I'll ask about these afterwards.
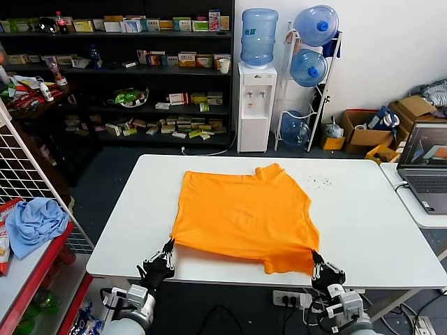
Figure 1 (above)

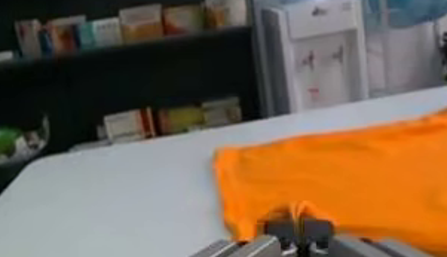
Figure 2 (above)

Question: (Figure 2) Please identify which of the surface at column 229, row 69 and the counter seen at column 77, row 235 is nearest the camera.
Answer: The counter seen at column 77, row 235

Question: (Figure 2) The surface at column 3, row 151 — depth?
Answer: 1.76 m

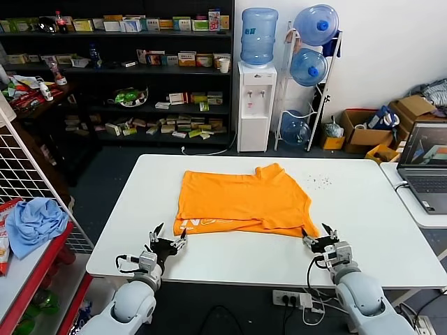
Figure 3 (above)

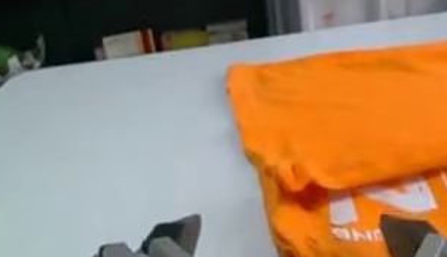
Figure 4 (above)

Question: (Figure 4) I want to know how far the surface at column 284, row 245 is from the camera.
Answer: 0.25 m

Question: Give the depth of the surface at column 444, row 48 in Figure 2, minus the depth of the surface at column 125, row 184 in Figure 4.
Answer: 1.64 m

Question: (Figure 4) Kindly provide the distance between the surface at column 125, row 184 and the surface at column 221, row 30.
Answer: 1.50 m

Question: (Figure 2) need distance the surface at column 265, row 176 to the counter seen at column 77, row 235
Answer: 0.19 m

